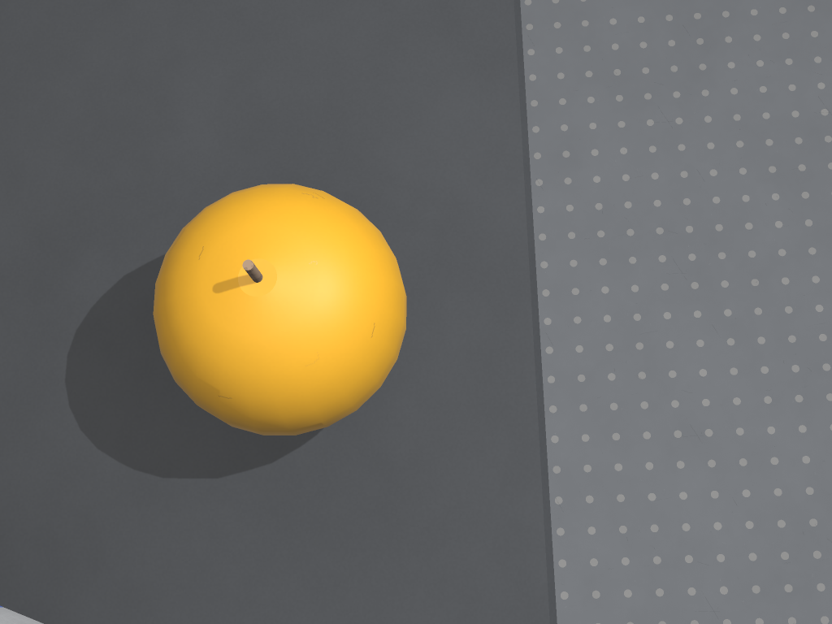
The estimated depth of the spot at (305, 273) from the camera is 27.1 centimeters.
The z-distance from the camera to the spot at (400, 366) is 32.3 centimeters.
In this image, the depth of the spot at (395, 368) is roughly 32.3 centimeters.
